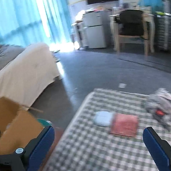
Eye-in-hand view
Query: How wide is the pale blue case near column 103, row 118, so I know how far to open the claw? Report lengths in metres.
Result: 0.056 m
Query: Find the real distance, not the image one, between the counter near column 99, row 165 and the pale blue case near column 103, row 118. Report lengths in metres.
Result: 0.134 m
